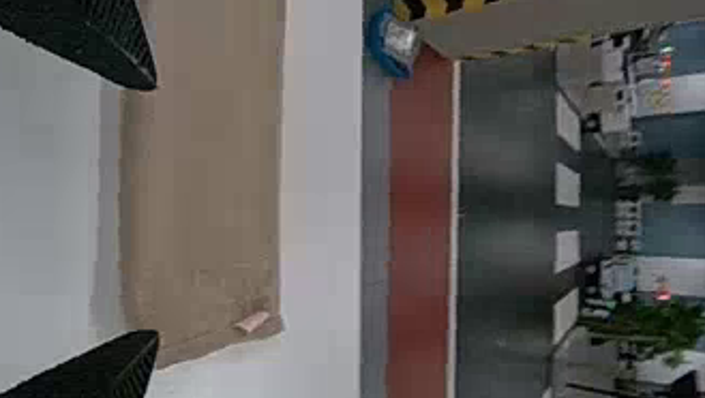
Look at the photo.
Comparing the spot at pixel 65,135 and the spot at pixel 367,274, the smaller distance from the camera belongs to the spot at pixel 65,135.
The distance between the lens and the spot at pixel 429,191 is 9.2 feet.
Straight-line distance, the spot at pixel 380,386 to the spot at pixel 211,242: 6.9 feet.
